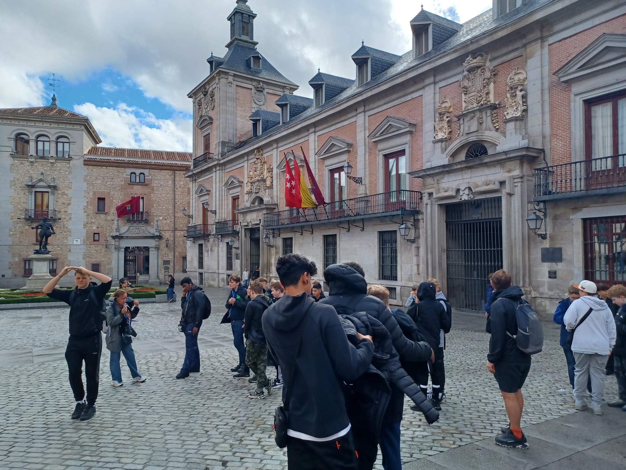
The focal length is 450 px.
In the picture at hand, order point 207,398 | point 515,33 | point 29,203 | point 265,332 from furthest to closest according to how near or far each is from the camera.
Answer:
point 29,203 → point 515,33 → point 207,398 → point 265,332

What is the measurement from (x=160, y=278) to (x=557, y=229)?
110 ft

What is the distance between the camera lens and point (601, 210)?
1191cm

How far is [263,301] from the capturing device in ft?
22.1

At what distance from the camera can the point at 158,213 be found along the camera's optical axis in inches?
1580

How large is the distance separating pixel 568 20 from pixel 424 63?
16.2 feet

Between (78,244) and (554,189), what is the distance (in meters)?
36.8

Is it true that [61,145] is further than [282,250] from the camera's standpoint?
Yes

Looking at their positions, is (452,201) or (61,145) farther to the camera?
(61,145)

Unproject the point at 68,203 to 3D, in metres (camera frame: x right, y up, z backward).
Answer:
(-20.79, 2.71, -38.03)

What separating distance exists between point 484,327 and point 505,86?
7741 mm

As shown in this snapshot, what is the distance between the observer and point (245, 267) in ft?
92.9

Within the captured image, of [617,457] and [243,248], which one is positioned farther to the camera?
[243,248]

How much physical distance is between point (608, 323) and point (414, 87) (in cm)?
1394

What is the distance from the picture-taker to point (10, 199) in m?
36.7

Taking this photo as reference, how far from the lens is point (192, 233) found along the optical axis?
115ft

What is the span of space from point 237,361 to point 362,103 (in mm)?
14546

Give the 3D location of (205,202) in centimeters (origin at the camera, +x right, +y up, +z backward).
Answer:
(-832, 250, -3466)

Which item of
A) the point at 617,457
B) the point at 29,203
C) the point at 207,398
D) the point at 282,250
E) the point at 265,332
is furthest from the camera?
the point at 29,203

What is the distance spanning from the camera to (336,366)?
2.49 metres

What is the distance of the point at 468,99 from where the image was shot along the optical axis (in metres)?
15.3

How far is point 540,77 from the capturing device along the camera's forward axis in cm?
1342

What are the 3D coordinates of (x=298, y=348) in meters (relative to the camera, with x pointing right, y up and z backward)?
(-0.08, -0.63, -2.50)
